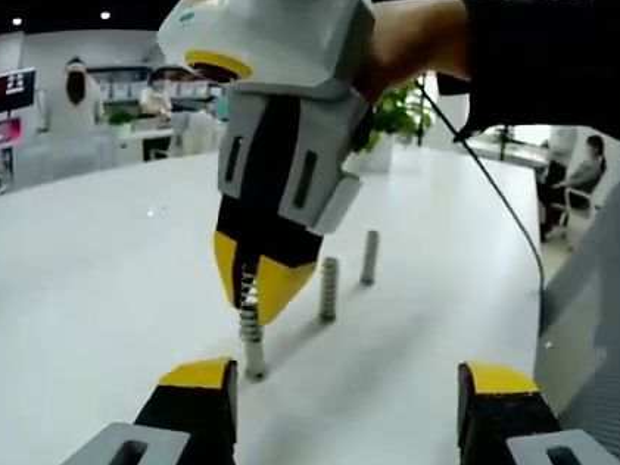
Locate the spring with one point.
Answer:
(246, 297)

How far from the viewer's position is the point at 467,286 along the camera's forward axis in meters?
0.322

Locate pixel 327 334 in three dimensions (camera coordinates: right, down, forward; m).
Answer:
(0.013, 0.086, 0.251)

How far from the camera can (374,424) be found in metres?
0.166

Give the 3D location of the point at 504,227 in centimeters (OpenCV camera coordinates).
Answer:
(37.2, -0.7, 51.7)

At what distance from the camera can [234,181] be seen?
16.8cm

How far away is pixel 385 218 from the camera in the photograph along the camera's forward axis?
0.538 m

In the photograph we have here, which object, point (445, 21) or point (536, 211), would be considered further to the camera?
point (536, 211)

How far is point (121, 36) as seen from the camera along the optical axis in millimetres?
3258

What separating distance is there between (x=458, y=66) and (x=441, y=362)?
216 mm

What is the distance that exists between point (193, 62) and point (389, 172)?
3.057 feet

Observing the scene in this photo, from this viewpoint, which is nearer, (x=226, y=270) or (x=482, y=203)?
(x=226, y=270)

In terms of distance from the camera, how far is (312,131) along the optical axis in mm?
136

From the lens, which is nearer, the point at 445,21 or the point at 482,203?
the point at 445,21

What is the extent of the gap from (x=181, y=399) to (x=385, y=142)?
0.929 metres

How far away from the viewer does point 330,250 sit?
1.337ft

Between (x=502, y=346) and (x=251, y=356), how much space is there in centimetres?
21.0

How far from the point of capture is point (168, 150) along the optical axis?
277.8cm
